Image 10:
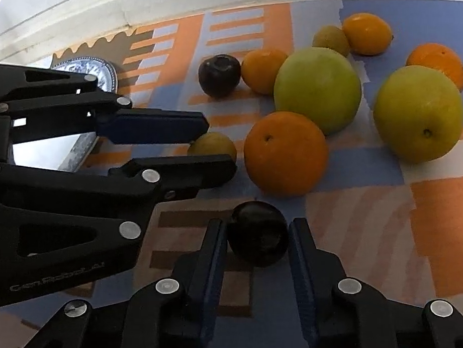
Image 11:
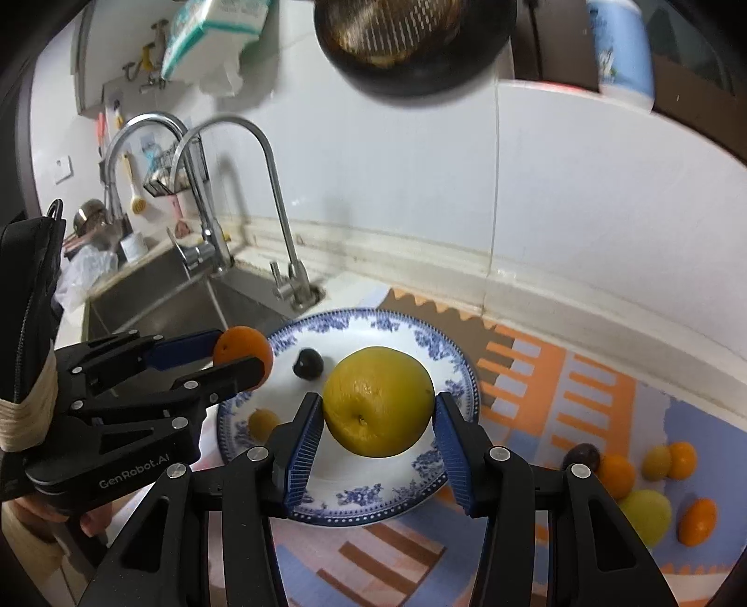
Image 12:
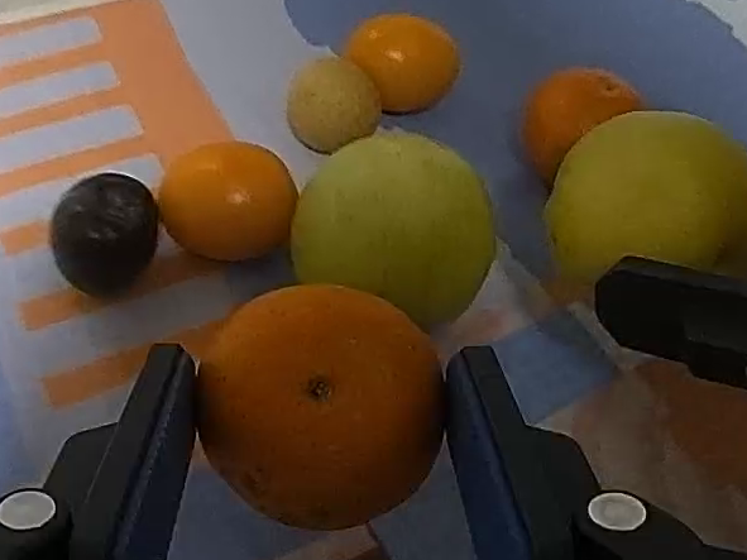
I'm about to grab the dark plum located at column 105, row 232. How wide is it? 2.7cm
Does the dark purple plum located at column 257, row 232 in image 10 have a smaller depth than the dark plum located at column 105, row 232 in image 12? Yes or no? Yes
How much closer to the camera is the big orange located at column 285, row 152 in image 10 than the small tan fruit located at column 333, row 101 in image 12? 9.0cm
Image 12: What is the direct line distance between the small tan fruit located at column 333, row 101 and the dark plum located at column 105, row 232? 8.0cm
